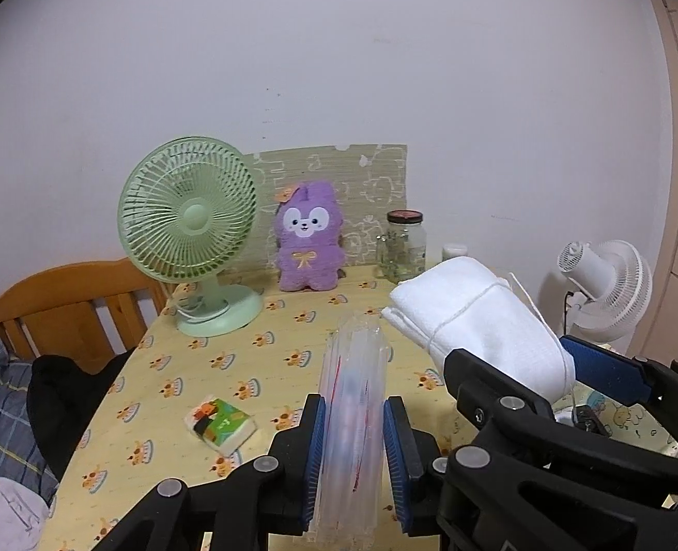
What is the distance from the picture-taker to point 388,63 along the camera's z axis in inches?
22.92

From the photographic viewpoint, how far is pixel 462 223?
0.733 metres

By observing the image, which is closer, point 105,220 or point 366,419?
point 366,419

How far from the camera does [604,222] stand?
2.434 ft

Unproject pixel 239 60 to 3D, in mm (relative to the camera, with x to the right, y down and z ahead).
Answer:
(-214, -474, 550)

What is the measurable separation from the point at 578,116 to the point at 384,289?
756 millimetres

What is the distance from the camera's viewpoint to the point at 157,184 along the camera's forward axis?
1.219 ft

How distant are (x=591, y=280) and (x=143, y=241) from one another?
0.919 m

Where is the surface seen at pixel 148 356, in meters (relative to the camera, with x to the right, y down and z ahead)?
(-0.329, 0.127, 0.463)

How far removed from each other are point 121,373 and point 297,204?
45.9 centimetres

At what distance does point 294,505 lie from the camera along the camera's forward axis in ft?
0.201

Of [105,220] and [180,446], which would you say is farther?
[105,220]

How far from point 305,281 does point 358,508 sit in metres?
0.558

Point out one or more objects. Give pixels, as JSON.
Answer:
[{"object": "clear plastic packet", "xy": [351, 426]}]

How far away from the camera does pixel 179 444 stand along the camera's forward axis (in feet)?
0.977

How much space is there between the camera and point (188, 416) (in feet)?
1.025

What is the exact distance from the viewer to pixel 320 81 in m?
0.590

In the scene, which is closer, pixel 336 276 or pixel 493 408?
pixel 493 408
